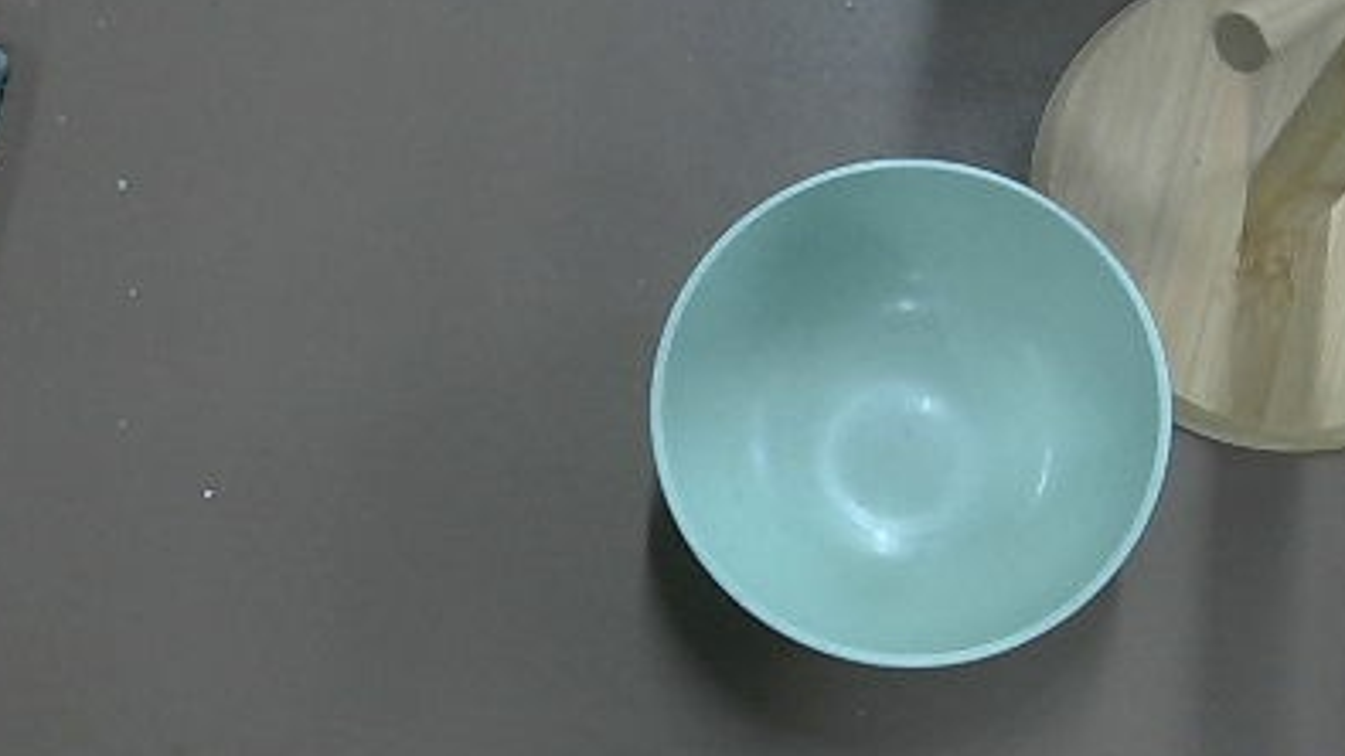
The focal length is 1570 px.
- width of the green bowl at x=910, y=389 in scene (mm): 134
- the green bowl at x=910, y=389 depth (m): 0.45
